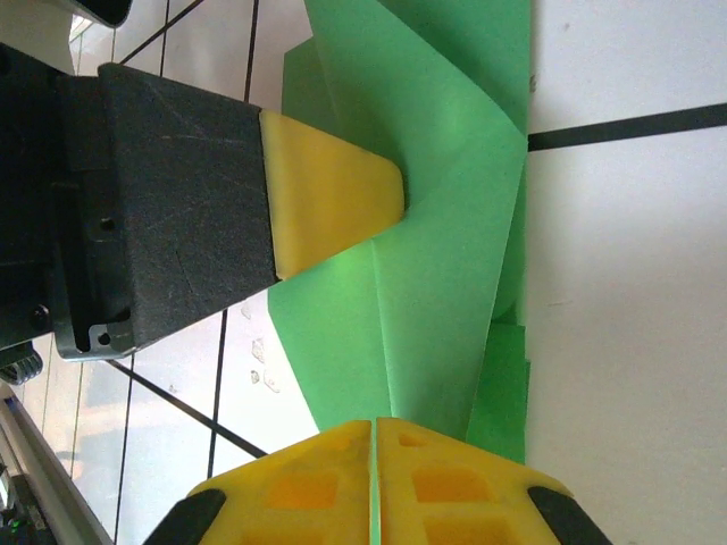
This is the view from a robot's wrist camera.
Between the point at (445, 211) and the point at (717, 137), the object deeper in the scene is the point at (445, 211).
From where the picture was taken, the point at (526, 455) is about 95 mm away.
The z-distance from the camera to the point at (262, 125) is 89 mm.
From the look of it, the point at (483, 166) is 102 mm from the camera.
From the lens, the point at (596, 257) is about 88 mm away.
Measured point to point, the point at (717, 137) and the point at (483, 166) are 42 mm apart.
The depth at the point at (200, 24) is 224 mm.
